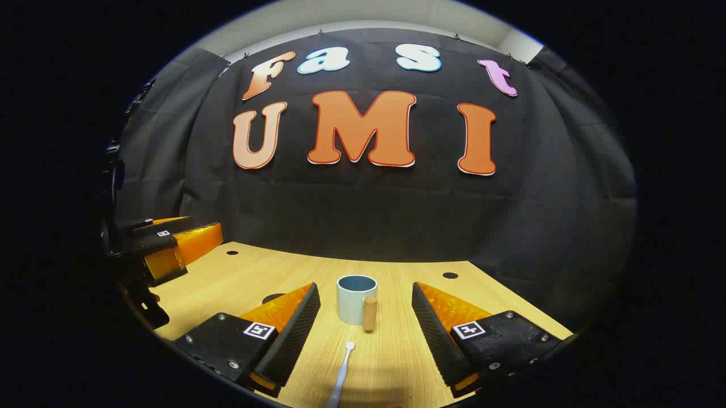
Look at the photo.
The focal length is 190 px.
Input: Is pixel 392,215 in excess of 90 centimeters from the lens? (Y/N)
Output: N
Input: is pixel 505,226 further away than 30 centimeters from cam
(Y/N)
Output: Y
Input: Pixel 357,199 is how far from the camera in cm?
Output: ~63.0 centimeters
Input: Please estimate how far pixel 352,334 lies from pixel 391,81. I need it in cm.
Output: ~85.1 centimeters
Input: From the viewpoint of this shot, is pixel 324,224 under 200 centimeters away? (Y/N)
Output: Y
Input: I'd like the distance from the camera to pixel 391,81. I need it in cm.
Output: ~49.6 centimeters
